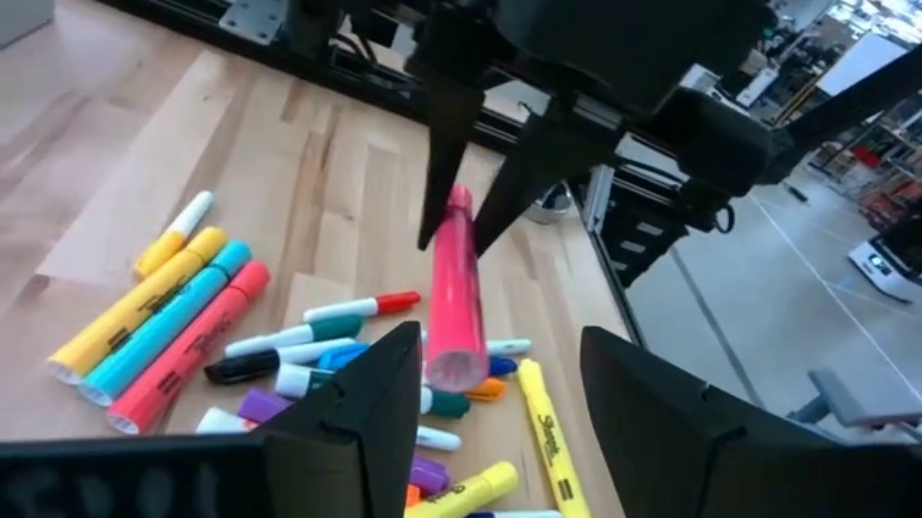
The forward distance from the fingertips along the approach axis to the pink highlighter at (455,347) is 26 mm.
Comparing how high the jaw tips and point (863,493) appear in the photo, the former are higher.
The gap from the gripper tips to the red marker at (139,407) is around 200 mm.
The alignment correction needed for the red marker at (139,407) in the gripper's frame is 163 mm left and 82 mm down.
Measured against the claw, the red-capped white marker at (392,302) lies left.
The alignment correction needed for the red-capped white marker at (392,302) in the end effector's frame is 64 mm left and 87 mm down.
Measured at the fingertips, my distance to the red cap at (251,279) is 233 mm.
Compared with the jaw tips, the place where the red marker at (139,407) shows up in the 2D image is lower.
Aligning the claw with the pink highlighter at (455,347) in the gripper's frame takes 13 mm left and 16 mm down.
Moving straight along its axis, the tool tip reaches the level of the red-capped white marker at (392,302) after 212 mm.
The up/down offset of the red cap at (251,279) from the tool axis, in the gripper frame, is 54 mm down.
